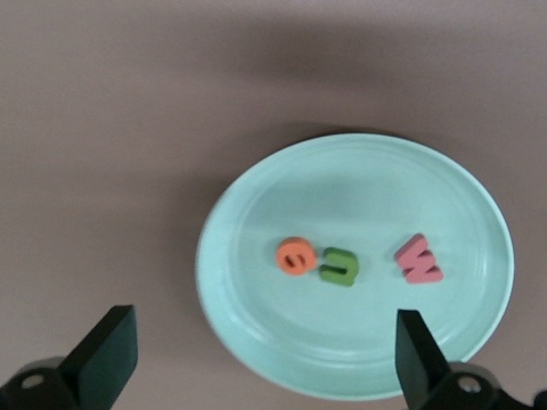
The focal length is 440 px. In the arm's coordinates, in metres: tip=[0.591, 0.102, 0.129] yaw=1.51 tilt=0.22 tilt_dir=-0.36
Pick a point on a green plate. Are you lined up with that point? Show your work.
Green plate: pixel (366, 189)
Going straight down, the gripper lands at: (292, 189)
Error right in the image ≈ 0.046 m
Error up in the image ≈ 0.000 m
Image right, in the arm's axes = (cos(yaw), sin(yaw)) = (cos(1.51), sin(1.51)) = (0.061, 0.998)
Image up, in the arm's axes = (-sin(yaw), cos(yaw)) = (-0.998, 0.061)
Move = error right · image right + error up · image up = 0.046 · (0.061, 0.998) + 0.000 · (-0.998, 0.061) = (0.003, 0.046) m
New position = tip + move = (0.591, 0.102) + (0.003, 0.046) = (0.594, 0.148) m
Length of the move = √(0.003² + 0.046²) = 0.046 m
Lined up (within 0.02 m)? 0.046 ≥ 0.02, so no
